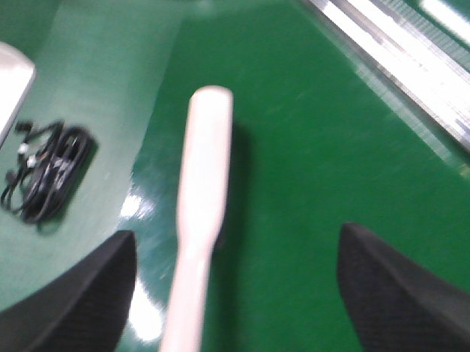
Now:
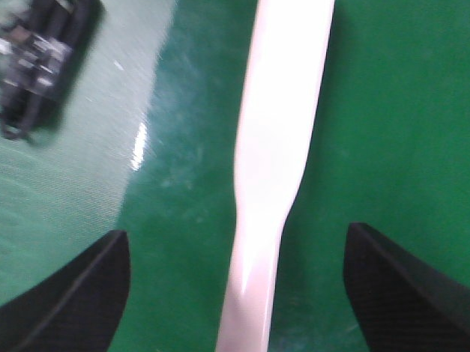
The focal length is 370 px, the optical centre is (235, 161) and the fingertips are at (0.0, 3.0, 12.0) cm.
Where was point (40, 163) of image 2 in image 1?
[47, 245]
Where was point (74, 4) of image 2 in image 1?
[79, 140]
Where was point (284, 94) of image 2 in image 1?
[206, 167]
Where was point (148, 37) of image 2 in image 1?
[125, 157]
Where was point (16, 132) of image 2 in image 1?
[35, 218]
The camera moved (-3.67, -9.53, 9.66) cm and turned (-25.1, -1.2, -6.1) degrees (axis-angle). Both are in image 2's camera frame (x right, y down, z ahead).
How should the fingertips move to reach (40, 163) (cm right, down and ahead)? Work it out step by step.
Same point in image 1: (47, 245)
Lens distortion: small
Corrected for the turn = (47, 245) rotated by (25.1, 1.2, 6.1) degrees = (56, 60)
Parallax in y = 60 - 163 = -103 px
Pixels from centre = 60 - 161 = -101 px
Depth = (focal length × move down - pixels from centre × move ahead) / parallax = (370 × (-9.53) - (-101) × 9.66) / (-103) = (-3526.1 - (-975.66)) / (-103) = -2550.44 / (-103) = 24.8 cm
Right of the camera ≈ -12.9 cm
Down from the camera ≈ 0.1 cm
Offset = (right, down, depth) - fingertips = (-12.9, 0.1, 24.8) - (0.0, 3.0, 12.0) = (-12.9, -2.9, 12.8) cm
Between the fingers? no
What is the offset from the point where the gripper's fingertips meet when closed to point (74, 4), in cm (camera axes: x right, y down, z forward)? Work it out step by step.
Same point in image 1: (79, 140)
Lens distortion: small
Corrected for the turn = (79, 140) rotated by (25.1, 1.2, 6.1) degrees = (79, -57)
Parallax in y = -57 - 4 = -61 px
Pixels from centre = -57 - 161 = -218 px
Depth = (focal length × move down - pixels from centre × move ahead) / parallax = (370 × (-9.53) - (-218) × 9.66) / (-61) = (-3526.1 - (-2105.88)) / (-61) = -1420.22 / (-61) = 23.3 cm
Right of the camera ≈ -10.0 cm
Down from the camera ≈ -9.8 cm
Offset = (right, down, depth) - fingertips = (-10.0, -9.8, 23.3) - (0.0, 3.0, 12.0) = (-10.0, -12.8, 11.3) cm
Between the fingers? no
